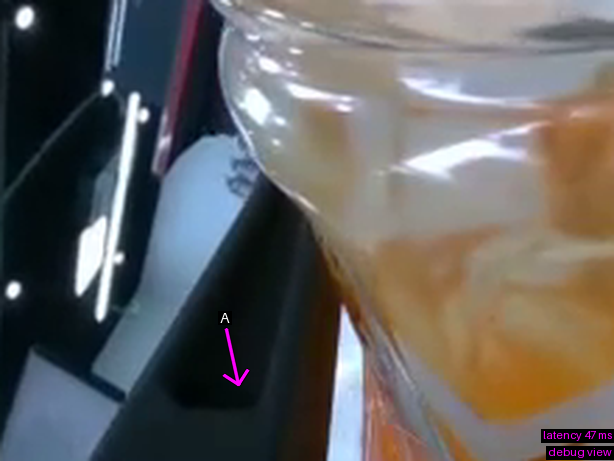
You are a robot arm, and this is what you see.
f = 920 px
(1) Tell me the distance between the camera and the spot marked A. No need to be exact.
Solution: Somewhere near 4 in.
